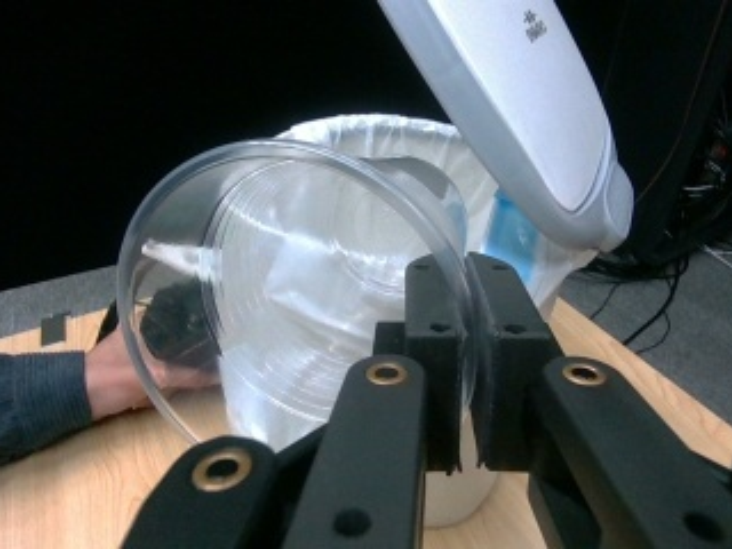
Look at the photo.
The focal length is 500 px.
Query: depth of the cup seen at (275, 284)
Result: 17.3 centimetres
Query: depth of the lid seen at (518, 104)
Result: 18.2 centimetres
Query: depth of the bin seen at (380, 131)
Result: 37.6 centimetres
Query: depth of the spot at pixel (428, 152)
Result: 37.4 centimetres
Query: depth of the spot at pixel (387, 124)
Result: 37.4 centimetres
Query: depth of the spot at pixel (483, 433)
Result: 8.3 centimetres
